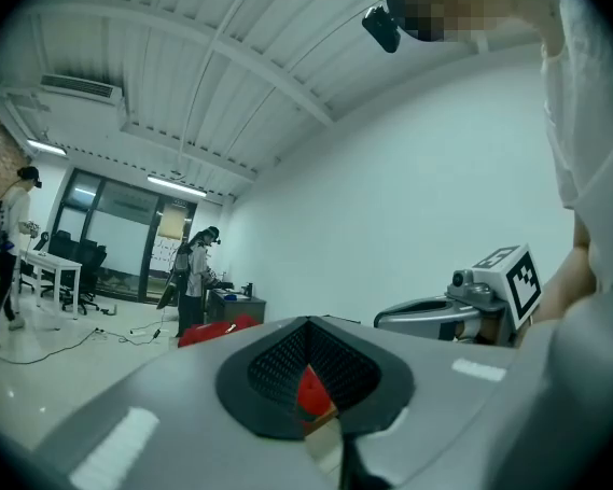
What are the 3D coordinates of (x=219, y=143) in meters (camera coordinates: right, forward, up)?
(-1.371, 2.112, 1.602)

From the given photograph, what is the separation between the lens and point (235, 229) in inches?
119.59

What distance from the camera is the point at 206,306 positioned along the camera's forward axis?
2310 mm

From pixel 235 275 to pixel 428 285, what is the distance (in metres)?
2.625

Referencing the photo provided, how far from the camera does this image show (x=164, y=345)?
1.418m

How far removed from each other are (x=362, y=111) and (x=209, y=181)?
3.311 meters

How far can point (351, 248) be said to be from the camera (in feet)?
3.852

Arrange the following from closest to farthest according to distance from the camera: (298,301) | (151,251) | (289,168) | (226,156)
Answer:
1. (298,301)
2. (289,168)
3. (226,156)
4. (151,251)

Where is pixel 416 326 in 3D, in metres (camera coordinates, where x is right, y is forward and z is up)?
(0.108, 0.134, -0.081)

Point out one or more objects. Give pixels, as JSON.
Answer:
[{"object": "backpack", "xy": [221, 332]}]

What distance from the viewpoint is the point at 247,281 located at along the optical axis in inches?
88.20

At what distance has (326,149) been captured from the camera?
1581mm

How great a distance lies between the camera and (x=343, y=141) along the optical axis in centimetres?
143.0

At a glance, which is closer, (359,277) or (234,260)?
(359,277)

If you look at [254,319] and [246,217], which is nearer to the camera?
[254,319]

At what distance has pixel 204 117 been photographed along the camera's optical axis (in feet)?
5.319

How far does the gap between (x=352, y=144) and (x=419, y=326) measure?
1602mm

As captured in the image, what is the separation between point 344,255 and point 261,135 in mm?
2060
